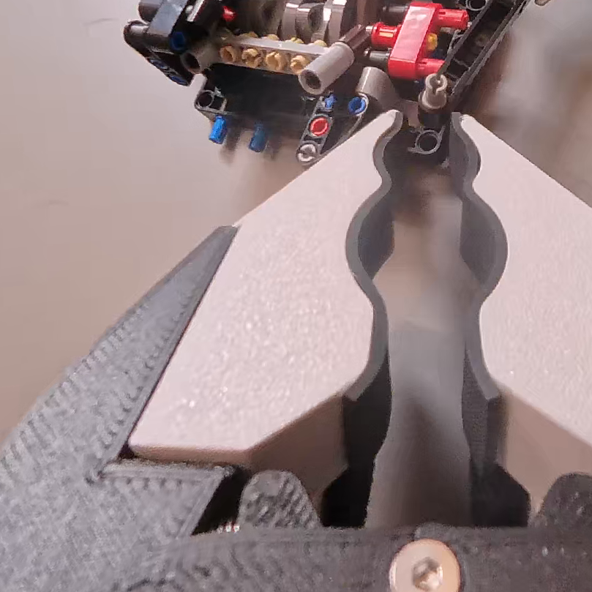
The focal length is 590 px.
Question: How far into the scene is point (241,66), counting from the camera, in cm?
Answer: I'd say 17.3 cm.

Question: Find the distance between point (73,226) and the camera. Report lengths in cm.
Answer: It's about 21.7 cm away.

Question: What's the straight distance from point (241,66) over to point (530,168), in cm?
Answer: Straight line: 10.3 cm.

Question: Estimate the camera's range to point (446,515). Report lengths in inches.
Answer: Around 5.7 in.

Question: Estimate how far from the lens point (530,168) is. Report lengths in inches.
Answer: That's 4.0 in.

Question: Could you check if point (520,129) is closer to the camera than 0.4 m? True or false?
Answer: True

